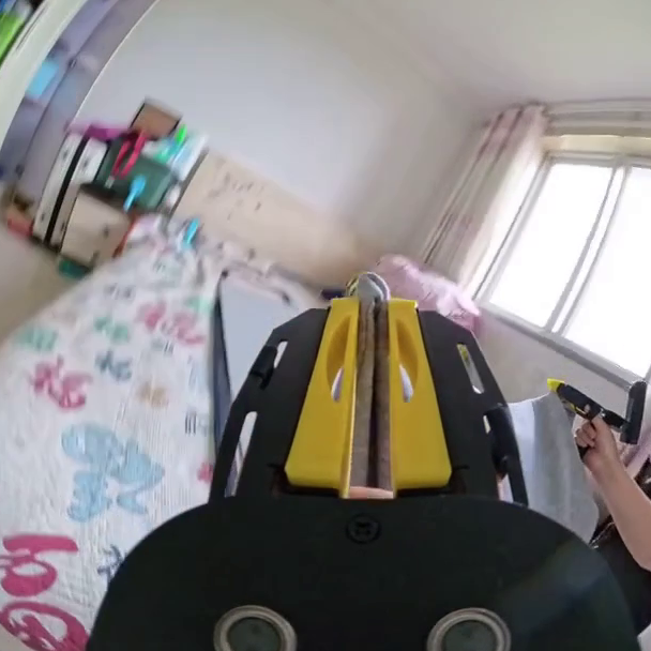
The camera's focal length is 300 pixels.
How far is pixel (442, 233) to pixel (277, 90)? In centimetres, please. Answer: That's roughly 215.8 centimetres.
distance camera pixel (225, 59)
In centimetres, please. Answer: The depth is 199.8 centimetres.
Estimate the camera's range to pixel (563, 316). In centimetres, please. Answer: 185.0 centimetres.
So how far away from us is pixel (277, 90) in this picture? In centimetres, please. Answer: It's roughly 226.9 centimetres from the lens.
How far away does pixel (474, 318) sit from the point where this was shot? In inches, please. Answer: I'd estimate 83.2 inches.
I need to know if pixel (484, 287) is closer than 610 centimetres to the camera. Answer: Yes.
